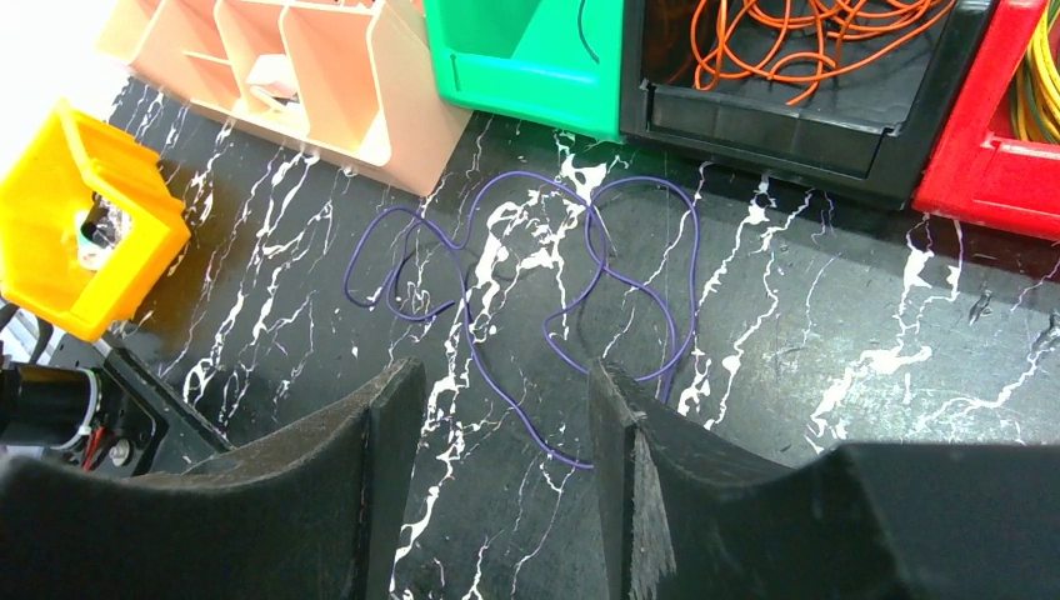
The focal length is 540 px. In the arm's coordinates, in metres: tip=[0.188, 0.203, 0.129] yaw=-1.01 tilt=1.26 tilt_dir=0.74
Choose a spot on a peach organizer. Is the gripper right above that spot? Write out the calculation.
Peach organizer: pixel (359, 111)
Going straight down, the gripper lands at: (632, 419)
Offset right in the image ~ -0.168 m
Offset up in the image ~ 0.217 m
Image right, in the arm's axes = (cos(yaw), sin(yaw)) = (cos(-1.01), sin(-1.01)) = (0.532, -0.847)
Image up, in the arm's axes = (-sin(yaw), cos(yaw)) = (0.847, 0.532)
Move = offset right * image right + offset up * image up = -0.168 * (0.532, -0.847) + 0.217 * (0.847, 0.532) = (0.094, 0.258) m
New position = tip + move = (0.188, 0.203) + (0.094, 0.258) = (0.282, 0.461) m
Length of the move = sqrt(0.094**2 + 0.258**2) = 0.275 m
Lined up (within 0.02 m)? 0.275 >= 0.02, so no
